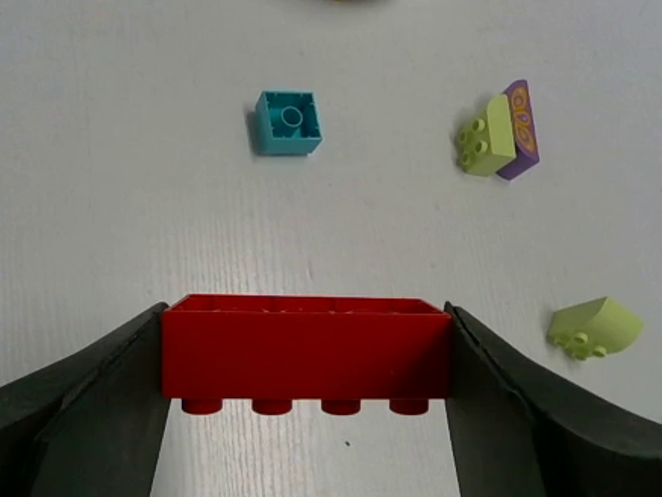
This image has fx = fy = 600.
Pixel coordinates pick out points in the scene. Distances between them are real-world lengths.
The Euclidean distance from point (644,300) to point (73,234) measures 15.4 in.
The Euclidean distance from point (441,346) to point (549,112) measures 14.9 in.
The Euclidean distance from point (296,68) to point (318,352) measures 11.5 in.
